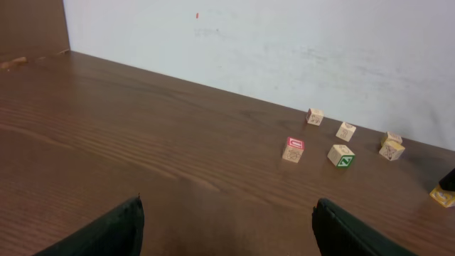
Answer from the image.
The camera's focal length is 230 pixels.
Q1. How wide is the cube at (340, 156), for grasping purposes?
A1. roughly 4.8 cm

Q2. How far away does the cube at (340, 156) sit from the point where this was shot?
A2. Roughly 42.0 cm from the viewpoint.

